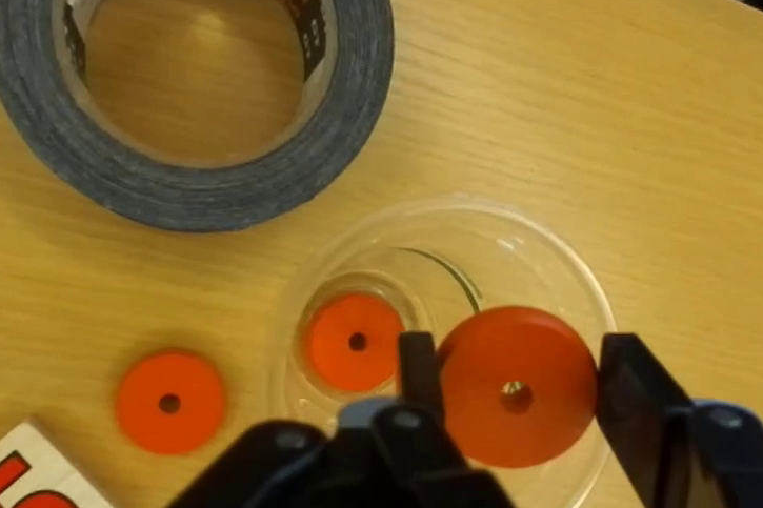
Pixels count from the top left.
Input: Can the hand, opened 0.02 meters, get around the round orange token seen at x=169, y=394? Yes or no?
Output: No
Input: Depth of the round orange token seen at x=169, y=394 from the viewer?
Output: Maybe 0.273 meters.
